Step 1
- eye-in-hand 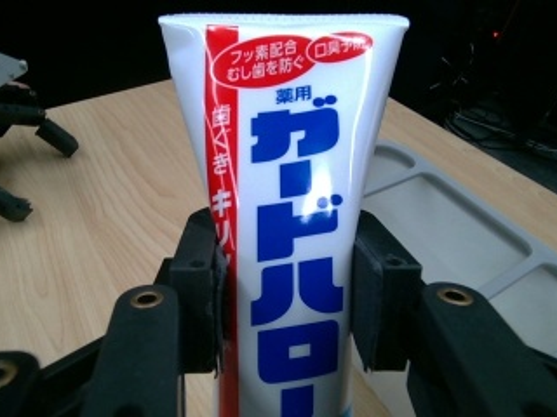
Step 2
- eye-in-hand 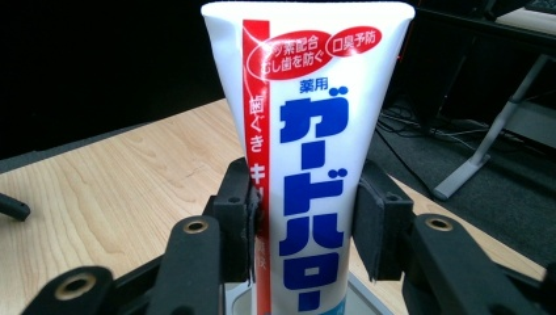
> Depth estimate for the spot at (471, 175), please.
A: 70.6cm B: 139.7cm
B
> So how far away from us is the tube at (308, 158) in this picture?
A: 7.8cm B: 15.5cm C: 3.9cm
A
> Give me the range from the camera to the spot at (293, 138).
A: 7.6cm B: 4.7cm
A
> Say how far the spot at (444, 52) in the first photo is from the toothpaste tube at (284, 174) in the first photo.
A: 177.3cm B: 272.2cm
A
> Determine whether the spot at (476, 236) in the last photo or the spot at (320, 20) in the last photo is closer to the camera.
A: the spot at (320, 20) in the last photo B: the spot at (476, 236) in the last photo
A
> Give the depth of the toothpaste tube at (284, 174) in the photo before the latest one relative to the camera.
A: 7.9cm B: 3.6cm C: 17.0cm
A
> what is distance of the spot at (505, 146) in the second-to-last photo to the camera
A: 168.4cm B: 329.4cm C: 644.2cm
A
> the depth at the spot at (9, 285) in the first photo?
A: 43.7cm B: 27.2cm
B
